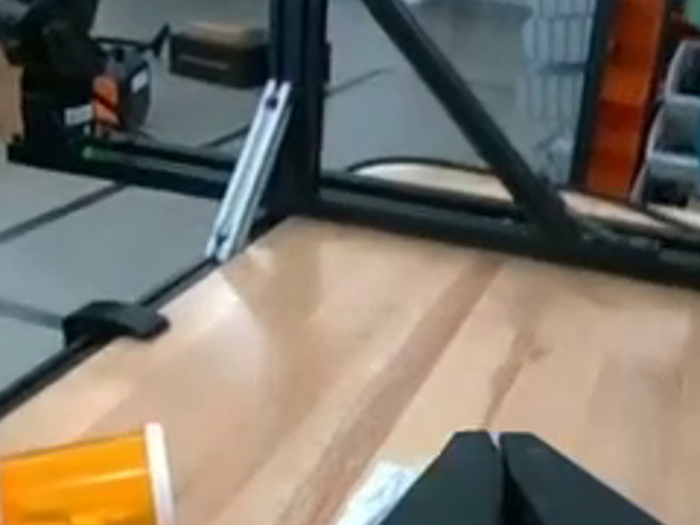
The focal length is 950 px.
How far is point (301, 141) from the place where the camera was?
2.424ft

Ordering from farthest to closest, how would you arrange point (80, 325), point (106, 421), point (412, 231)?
point (412, 231) → point (80, 325) → point (106, 421)

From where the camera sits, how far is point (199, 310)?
59.8cm

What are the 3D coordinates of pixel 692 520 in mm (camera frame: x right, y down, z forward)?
(155, 117, 419)

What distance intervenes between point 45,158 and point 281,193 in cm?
23.0

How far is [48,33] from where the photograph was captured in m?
0.783

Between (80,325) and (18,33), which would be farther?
(18,33)

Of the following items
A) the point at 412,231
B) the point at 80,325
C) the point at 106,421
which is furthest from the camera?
the point at 412,231

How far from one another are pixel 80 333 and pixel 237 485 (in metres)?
0.177

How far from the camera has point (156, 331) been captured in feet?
1.858

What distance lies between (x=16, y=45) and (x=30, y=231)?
2.098 m

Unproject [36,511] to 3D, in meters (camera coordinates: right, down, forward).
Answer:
(-0.126, 0.101, 0.388)

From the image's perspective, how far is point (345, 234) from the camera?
72.1 centimetres

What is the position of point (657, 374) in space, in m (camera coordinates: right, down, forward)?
(0.178, 0.065, 0.540)

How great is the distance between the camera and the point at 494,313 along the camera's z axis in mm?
607

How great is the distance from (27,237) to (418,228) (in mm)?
2225

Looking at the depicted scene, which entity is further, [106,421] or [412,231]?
[412,231]

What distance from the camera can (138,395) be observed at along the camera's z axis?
504mm

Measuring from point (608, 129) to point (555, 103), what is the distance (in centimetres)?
19.8

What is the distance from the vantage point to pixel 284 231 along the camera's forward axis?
723 millimetres

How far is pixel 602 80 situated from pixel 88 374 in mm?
2038

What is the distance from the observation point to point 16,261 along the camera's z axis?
102.44 inches
